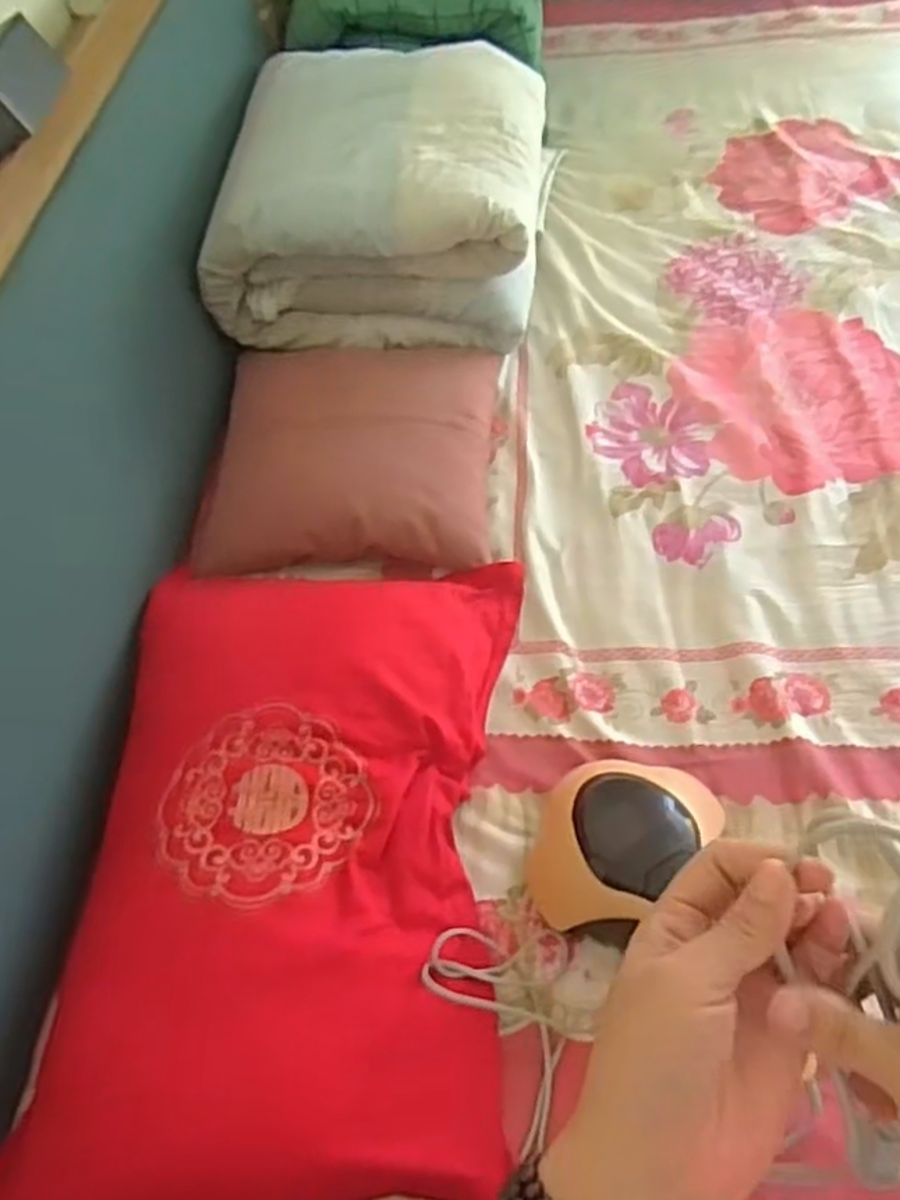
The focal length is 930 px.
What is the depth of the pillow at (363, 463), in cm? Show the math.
Endpoints: (218, 461), (491, 461)
Real size ≈ 37.2 cm
Apparent size = 491 - 218 = 273 px
Depth = focal length * real size / apparent size = 930 * 37.2 / 273 = 126.7 cm
